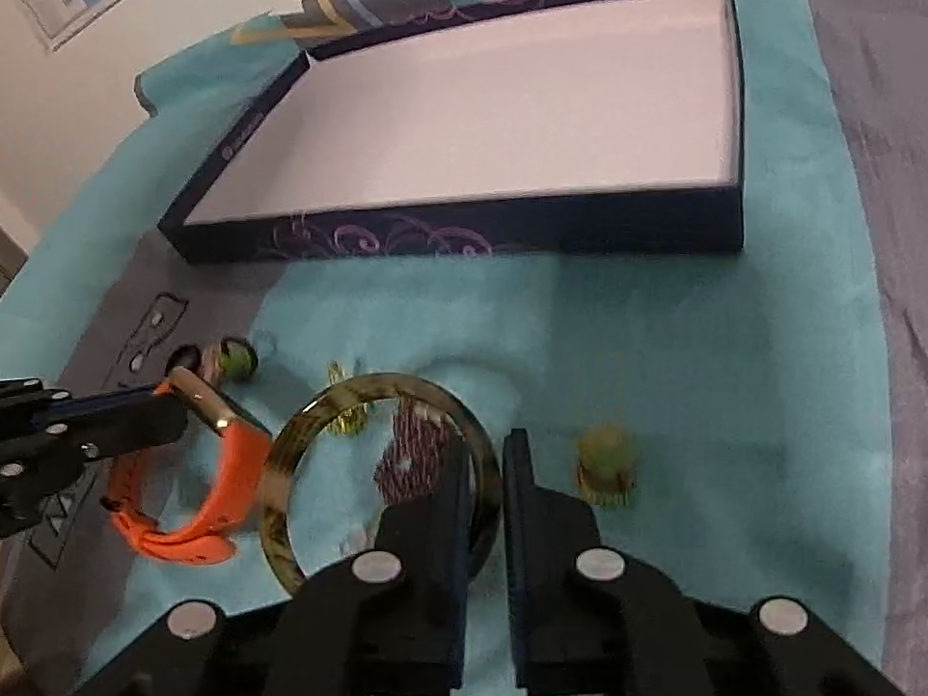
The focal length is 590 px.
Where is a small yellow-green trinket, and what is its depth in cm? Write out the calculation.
Pixel: (608, 452)
Edge pixels: (577, 463), (636, 467)
Apparent span = √((636 - 577)² + (467 - 463)²) = 59 px
Actual span ≈ 1.6 cm
Depth = focal length × actual span / apparent span = 590 × 1.6 / 59 = 16.0 cm
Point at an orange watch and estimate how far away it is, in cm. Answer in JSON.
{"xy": [200, 540], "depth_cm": 15.1}
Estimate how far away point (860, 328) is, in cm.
15.5
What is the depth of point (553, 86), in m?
0.29
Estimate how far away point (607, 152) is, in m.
0.25
